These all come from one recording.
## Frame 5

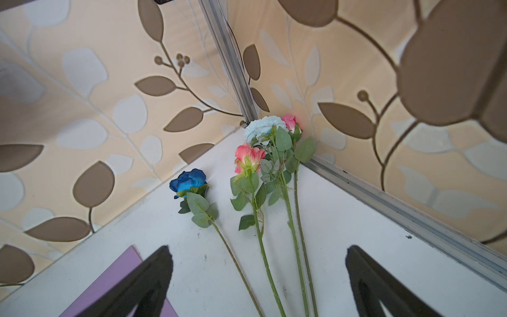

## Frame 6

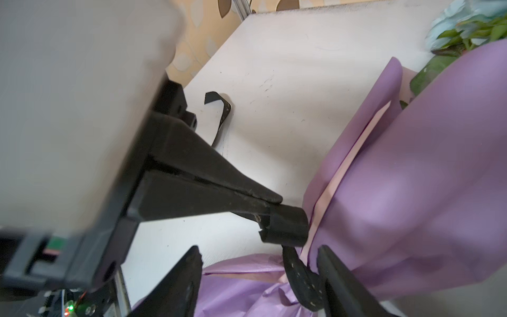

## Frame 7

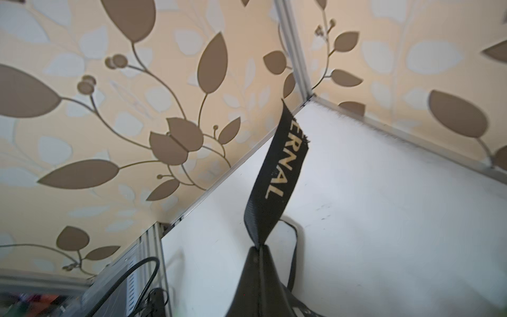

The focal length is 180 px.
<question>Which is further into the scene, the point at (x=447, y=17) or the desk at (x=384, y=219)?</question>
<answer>The desk at (x=384, y=219) is farther.</answer>
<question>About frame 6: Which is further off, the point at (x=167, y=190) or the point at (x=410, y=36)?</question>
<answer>I think the point at (x=410, y=36).</answer>
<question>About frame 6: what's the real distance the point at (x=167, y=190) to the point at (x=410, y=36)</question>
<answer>About 418 millimeters.</answer>
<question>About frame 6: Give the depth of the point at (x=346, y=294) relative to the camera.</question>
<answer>Looks like 64 millimeters.</answer>
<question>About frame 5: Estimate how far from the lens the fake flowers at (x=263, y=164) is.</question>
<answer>It's 385 millimeters away.</answer>
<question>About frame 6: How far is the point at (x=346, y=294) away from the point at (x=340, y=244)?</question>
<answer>My estimate is 81 millimeters.</answer>
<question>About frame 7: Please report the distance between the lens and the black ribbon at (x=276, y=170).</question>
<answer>Approximately 101 millimeters.</answer>
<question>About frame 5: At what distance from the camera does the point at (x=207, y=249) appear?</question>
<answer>It's roughly 308 millimeters from the lens.</answer>
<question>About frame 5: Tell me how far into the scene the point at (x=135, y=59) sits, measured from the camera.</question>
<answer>Its depth is about 384 millimeters.</answer>
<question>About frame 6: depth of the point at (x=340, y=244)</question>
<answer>137 millimeters or so.</answer>
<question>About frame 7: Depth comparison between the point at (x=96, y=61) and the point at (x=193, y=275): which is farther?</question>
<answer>My answer is the point at (x=193, y=275).</answer>
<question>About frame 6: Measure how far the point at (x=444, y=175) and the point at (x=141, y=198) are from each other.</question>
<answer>About 163 millimeters apart.</answer>
